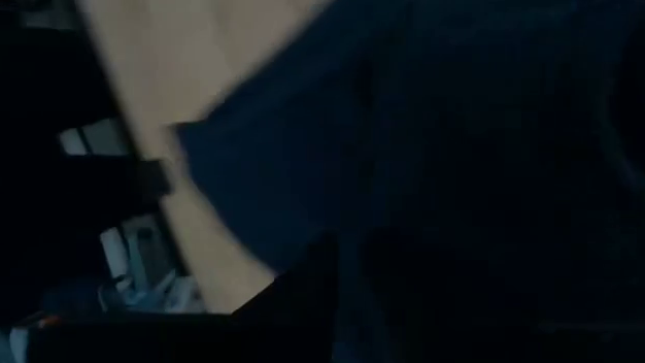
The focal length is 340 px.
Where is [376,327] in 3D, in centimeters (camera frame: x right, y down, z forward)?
(1.8, 4.9, 11.1)

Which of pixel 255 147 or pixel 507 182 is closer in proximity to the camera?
pixel 507 182

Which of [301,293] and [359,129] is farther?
[359,129]

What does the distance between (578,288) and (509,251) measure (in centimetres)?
2.1

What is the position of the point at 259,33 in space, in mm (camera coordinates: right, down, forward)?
(-30, -69, 156)

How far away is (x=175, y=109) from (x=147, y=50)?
39 mm

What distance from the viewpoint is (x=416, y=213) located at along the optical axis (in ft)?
0.357

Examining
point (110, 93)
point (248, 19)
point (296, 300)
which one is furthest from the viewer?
point (110, 93)

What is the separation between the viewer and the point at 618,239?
3.58 inches

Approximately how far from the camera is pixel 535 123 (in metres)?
0.094

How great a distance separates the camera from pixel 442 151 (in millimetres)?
105

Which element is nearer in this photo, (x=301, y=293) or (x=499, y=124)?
(x=301, y=293)

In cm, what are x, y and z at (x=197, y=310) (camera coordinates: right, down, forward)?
(-8.8, 9.1, 23.5)

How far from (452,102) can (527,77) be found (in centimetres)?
2.0

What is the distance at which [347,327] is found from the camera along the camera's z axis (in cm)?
11.6

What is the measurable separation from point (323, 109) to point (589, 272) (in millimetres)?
96

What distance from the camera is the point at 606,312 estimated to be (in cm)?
9.7

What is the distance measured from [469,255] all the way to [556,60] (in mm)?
60

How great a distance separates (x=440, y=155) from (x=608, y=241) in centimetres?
5.1

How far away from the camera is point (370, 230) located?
11.4 cm

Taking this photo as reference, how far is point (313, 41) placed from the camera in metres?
0.124

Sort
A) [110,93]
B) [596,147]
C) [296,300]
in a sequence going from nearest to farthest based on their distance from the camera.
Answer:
[296,300] < [596,147] < [110,93]

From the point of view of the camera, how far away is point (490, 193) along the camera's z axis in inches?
3.96
